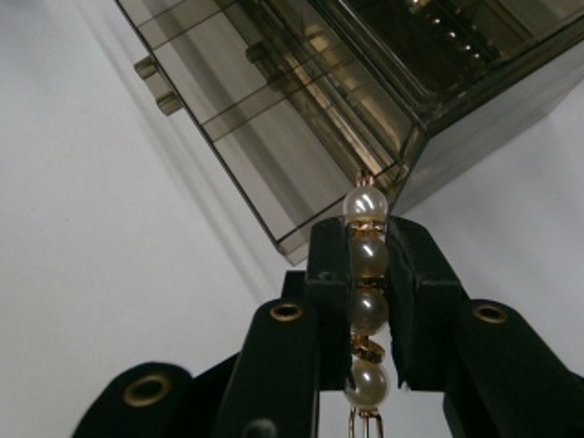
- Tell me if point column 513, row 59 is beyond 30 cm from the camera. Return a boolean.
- false
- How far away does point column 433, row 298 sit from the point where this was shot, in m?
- 0.068 m
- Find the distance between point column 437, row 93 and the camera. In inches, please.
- 5.1 in
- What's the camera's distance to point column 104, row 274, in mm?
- 231 mm
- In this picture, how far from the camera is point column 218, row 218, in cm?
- 23.5 cm
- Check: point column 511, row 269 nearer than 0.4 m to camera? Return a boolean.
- true
